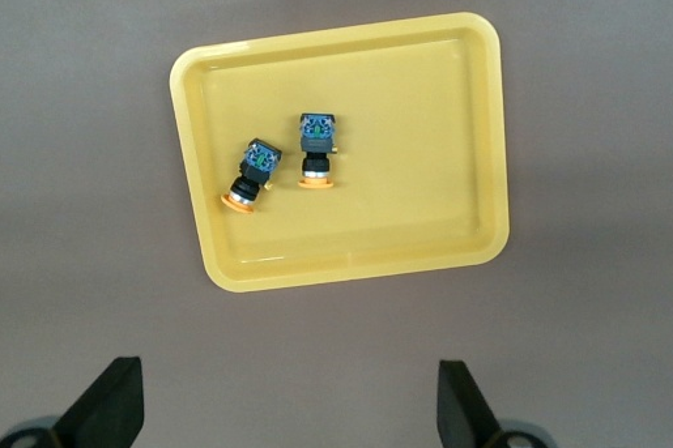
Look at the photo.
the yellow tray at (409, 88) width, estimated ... 333 mm.
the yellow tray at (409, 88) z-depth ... 538 mm.
